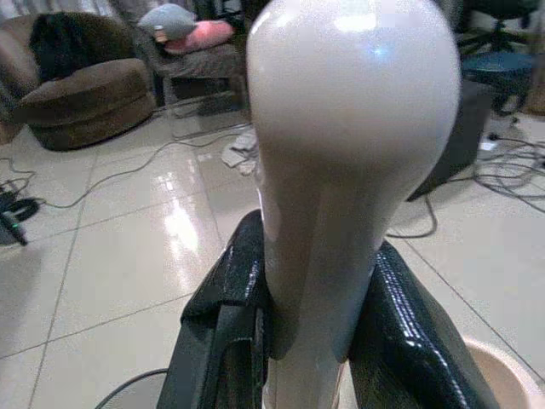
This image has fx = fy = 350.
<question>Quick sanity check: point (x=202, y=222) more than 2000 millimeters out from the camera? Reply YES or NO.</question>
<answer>NO</answer>
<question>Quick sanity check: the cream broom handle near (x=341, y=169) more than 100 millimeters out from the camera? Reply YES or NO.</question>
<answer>NO</answer>
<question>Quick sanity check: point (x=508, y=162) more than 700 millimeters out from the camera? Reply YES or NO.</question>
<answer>YES</answer>
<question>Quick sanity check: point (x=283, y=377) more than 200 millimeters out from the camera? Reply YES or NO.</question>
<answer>NO</answer>
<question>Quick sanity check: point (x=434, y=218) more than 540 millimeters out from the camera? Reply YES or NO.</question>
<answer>YES</answer>
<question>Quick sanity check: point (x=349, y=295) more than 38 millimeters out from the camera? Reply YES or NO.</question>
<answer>YES</answer>
